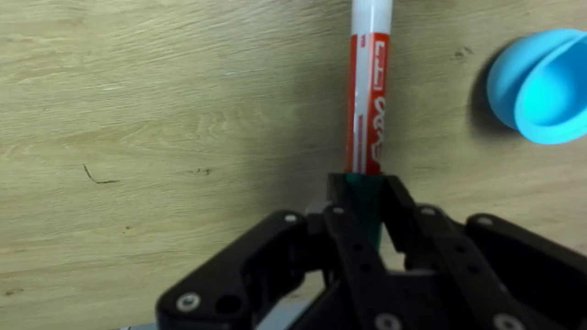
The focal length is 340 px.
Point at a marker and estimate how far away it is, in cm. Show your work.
Position in the image: (369, 101)
Edges: (350, 85), (385, 87)
Apparent size = √((385 - 350)² + (87 - 85)²) = 35 px
Actual size ≈ 1.6 cm
Distance = focal length · actual size / apparent size = 340 · 1.6 / 35 = 15.5 cm
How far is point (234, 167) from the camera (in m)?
0.39
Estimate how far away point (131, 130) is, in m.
0.36
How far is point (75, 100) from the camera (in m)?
0.34
